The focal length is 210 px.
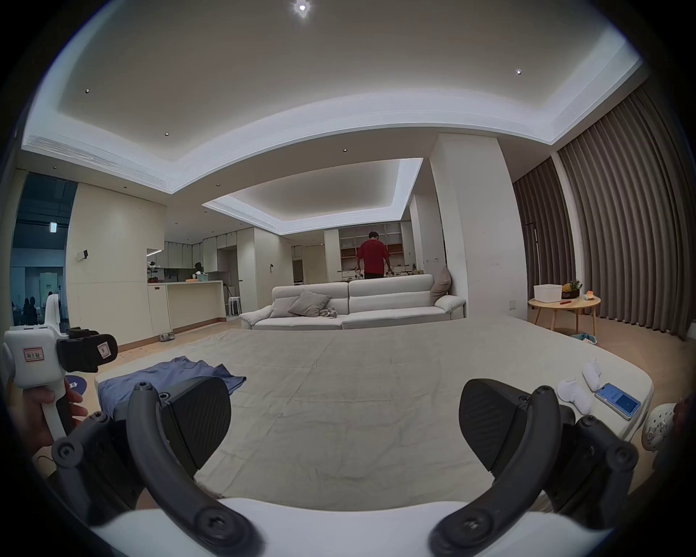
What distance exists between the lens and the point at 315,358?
80.6 centimetres

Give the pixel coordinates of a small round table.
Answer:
(563, 304)

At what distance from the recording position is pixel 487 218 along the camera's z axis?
5.915 ft

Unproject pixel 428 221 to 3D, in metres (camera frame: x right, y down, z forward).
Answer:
(1.595, -1.142, 3.803)

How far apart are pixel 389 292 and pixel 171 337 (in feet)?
11.645

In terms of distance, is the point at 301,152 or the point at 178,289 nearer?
the point at 301,152

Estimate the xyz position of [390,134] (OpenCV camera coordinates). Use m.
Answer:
(0.475, -1.628, 1.931)

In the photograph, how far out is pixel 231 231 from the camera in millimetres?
5070

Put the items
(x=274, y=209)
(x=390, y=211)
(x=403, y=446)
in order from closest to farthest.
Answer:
(x=403, y=446)
(x=274, y=209)
(x=390, y=211)

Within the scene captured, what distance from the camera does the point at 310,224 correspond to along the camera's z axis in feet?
19.737

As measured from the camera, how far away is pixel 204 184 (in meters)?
2.365

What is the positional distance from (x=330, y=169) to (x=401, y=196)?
196.9cm

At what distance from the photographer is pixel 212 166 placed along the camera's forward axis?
2.150 metres

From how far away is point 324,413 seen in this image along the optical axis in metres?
0.435

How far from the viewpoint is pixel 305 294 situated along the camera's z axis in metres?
2.722

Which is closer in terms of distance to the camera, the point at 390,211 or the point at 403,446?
the point at 403,446

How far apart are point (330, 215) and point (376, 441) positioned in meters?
6.014

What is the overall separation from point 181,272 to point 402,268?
6936mm
